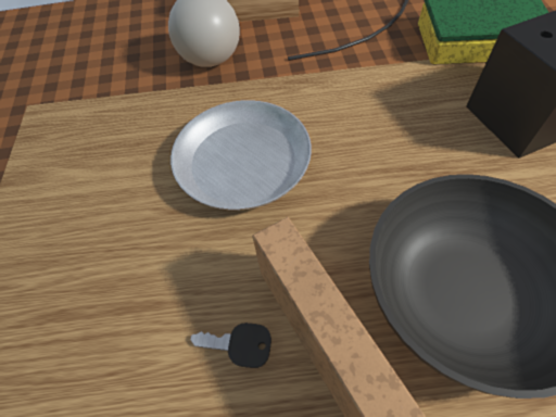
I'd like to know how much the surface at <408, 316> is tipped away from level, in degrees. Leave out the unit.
35

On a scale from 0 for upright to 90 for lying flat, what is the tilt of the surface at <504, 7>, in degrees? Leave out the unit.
90

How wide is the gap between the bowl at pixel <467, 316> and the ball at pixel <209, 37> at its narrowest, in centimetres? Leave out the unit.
18.5

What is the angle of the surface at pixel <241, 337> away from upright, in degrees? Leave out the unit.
90

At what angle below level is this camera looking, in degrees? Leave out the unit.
58

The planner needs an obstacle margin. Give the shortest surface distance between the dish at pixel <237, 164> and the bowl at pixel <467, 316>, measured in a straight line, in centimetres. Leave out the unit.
6.0

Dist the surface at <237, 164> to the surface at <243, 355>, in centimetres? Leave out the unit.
12.8

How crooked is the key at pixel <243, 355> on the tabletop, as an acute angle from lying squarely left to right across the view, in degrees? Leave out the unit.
8

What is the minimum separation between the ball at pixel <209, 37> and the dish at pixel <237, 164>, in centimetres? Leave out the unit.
4.8

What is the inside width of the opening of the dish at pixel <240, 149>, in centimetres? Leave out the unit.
9.3

